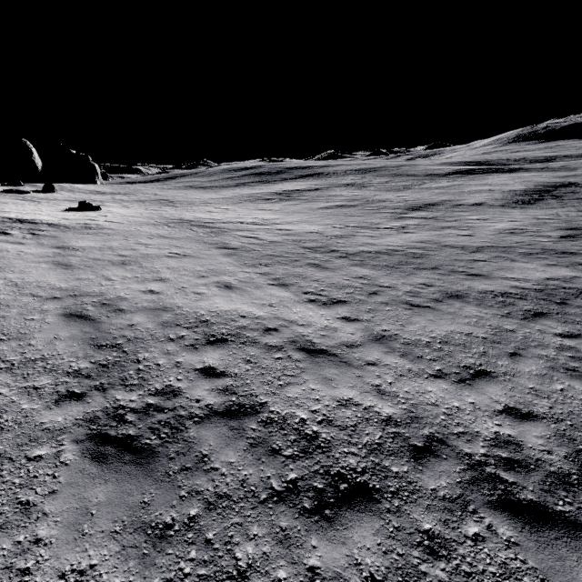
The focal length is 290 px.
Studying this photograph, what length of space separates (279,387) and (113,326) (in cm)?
436

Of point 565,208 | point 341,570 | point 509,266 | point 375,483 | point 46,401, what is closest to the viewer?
point 341,570

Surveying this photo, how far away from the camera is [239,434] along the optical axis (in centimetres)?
463

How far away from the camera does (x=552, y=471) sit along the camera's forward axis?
14.5ft

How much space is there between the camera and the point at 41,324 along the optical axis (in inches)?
265

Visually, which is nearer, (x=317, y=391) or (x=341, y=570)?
(x=341, y=570)

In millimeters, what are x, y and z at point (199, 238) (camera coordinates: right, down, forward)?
(-4956, -2836, 15781)

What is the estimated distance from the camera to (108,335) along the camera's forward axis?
6.66 metres

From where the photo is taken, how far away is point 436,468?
4.36 m

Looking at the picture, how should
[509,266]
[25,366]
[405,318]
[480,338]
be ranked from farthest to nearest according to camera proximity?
[509,266] > [405,318] > [480,338] > [25,366]

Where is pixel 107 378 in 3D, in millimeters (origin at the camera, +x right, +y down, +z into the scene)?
(-3449, 1652, 5477)

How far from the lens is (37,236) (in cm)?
1327

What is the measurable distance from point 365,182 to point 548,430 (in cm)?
4741

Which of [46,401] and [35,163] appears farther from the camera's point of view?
[35,163]

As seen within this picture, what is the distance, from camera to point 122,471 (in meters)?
4.00

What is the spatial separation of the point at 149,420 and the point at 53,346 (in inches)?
124

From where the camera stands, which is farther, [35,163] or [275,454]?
[35,163]

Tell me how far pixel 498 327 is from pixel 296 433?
6.63 m

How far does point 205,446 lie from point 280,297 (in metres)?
5.39

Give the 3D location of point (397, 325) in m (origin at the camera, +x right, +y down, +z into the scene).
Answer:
(2.95, 0.94, 8.05)

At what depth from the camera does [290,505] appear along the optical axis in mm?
3789

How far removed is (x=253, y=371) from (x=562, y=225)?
2147 centimetres

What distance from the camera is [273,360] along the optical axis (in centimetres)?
638
